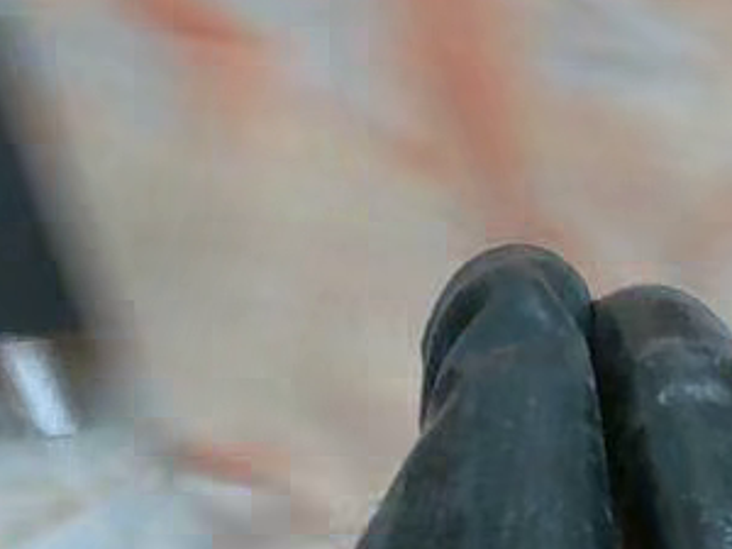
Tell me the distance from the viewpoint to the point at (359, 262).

34.4 cm

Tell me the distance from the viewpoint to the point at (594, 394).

7.0 cm

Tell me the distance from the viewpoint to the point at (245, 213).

33.1 cm

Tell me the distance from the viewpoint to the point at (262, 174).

32.5 cm

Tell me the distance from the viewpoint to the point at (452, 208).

33.6 cm

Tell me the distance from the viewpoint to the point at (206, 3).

29.8 cm

